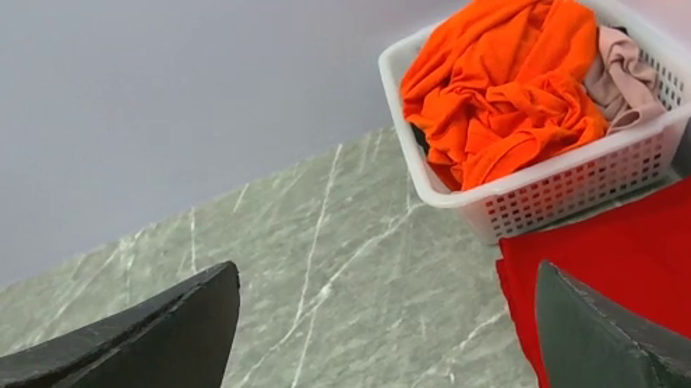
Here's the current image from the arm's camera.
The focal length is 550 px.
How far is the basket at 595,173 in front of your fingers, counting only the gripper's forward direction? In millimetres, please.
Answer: 248 mm
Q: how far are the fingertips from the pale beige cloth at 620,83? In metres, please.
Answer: 0.430 m
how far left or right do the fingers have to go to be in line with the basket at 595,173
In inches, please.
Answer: right by 6.7 in
